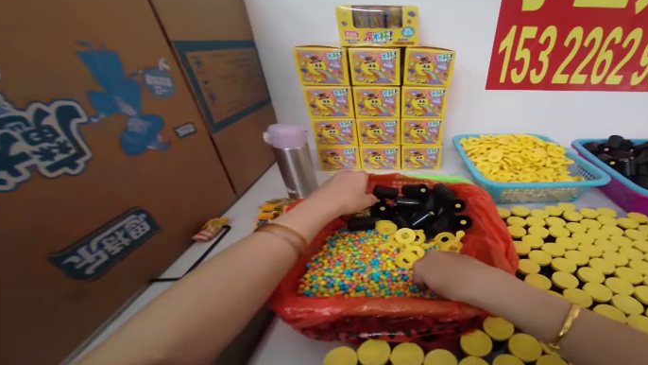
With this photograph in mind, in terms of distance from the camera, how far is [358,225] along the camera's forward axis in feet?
1.685

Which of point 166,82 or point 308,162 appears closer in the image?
point 166,82

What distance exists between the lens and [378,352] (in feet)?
0.927

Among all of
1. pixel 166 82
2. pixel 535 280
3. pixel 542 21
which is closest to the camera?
pixel 535 280

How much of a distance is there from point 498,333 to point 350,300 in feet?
0.535

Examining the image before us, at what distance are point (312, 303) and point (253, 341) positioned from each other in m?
0.117

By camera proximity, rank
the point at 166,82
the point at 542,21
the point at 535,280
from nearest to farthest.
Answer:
the point at 535,280 → the point at 166,82 → the point at 542,21

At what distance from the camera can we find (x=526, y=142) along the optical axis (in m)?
0.624

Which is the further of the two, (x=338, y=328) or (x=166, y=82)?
(x=166, y=82)

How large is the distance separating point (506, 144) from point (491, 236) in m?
0.414

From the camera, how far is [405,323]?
304mm

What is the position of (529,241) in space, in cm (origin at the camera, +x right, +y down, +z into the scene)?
(30.6, 11.9, 38.3)

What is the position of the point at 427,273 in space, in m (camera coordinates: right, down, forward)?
(0.109, 0.131, 0.300)

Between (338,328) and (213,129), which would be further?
(213,129)

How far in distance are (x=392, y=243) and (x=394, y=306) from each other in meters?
0.174

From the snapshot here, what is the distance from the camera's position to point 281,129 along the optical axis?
0.586 meters

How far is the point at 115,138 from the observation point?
17.92 inches

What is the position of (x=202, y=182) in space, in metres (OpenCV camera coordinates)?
(-0.195, 0.001, 0.607)

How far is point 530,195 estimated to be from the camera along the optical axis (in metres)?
0.514

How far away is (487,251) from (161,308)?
0.319 metres

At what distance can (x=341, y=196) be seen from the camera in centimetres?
38.2

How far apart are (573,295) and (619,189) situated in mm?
356

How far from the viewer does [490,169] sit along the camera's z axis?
0.580m
